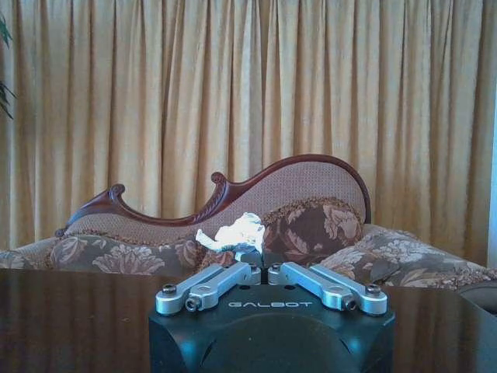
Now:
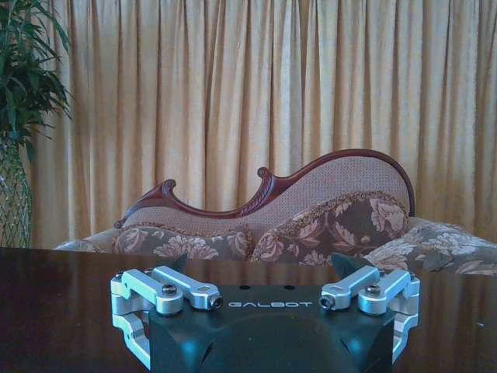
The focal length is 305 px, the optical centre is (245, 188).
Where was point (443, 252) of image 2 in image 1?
[391, 260]
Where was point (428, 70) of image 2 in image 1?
[385, 78]
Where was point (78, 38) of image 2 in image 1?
[24, 32]
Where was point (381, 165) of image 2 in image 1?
[337, 171]
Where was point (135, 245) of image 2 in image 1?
[72, 255]
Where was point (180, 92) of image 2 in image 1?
[136, 94]
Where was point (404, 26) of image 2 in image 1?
[362, 35]
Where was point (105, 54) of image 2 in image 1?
[55, 51]
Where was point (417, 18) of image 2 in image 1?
[374, 27]
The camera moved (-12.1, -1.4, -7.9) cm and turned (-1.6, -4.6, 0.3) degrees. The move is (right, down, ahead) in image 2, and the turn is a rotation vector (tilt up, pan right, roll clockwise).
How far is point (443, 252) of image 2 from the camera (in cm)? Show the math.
In image 1: (391, 260)
Lens distortion: small
Corrected for the turn = (391, 260) rotated by (1.6, 4.6, -0.3) degrees = (422, 253)
Shift in x = 422 - 443 = -21 px
Pixels from centre = 422 - 245 = 177 px
Depth = (focal length · move right - pixels from centre · move ahead) / shift = (305 · (-12.1) - 177 · (-7.9)) / (-21) = (-3690.5 - (-1398.3)) / (-21) = -2292.2 / (-21) = 109.2 cm
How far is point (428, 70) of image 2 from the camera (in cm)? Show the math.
In image 1: (385, 78)
Lens distortion: small
Corrected for the turn = (385, 78) rotated by (1.6, 4.6, -0.3) degrees = (417, 63)
Shift in x = 417 - 428 = -11 px
Pixels from centre = 417 - 245 = 172 px
Depth = (focal length · move right - pixels from centre · move ahead) / shift = (305 · (-12.1) - 172 · (-7.9)) / (-11) = (-3690.5 - (-1358.8)) / (-11) = -2331.7 / (-11) = 212.0 cm
